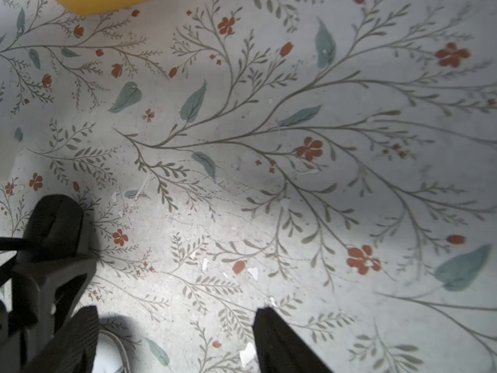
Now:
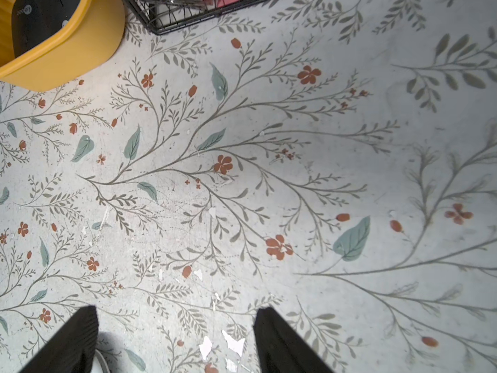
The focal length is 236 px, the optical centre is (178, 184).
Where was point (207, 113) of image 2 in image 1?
[301, 82]
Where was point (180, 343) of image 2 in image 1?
[216, 344]
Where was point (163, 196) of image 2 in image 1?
[223, 174]
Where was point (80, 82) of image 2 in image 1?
[135, 13]
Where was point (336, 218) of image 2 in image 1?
[448, 238]
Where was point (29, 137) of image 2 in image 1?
[57, 72]
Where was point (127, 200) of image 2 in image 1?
[175, 170]
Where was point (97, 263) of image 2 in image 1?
[126, 237]
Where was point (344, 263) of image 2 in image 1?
[444, 292]
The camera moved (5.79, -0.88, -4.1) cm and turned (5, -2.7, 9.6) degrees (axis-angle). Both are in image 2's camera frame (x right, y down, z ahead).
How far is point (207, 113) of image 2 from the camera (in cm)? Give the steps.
Same point in image 1: (301, 82)
Lens distortion: small, but non-square pixels can throw off triangulation
Depth ~ 21.1 cm
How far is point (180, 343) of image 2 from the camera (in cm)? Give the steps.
Same point in image 1: (216, 344)
Lens distortion: small, but non-square pixels can throw off triangulation
Depth ~ 21.4 cm
